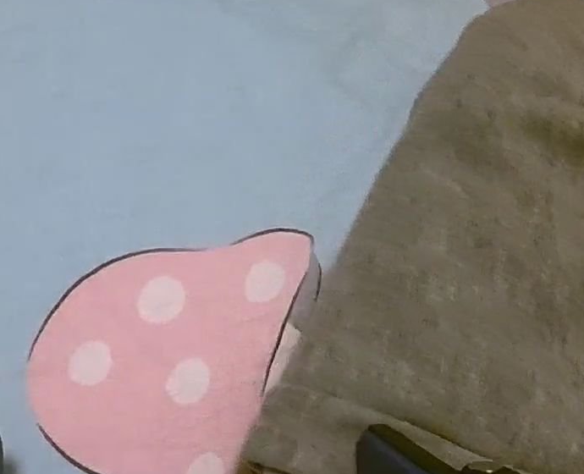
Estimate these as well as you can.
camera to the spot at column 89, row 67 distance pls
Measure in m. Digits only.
0.241

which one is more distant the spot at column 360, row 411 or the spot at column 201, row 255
spot at column 201, row 255

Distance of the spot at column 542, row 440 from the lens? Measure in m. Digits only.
0.143

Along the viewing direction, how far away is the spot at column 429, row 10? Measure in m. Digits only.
0.336

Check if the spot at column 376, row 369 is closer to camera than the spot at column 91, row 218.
Yes

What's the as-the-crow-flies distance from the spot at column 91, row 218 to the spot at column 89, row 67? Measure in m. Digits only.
0.077

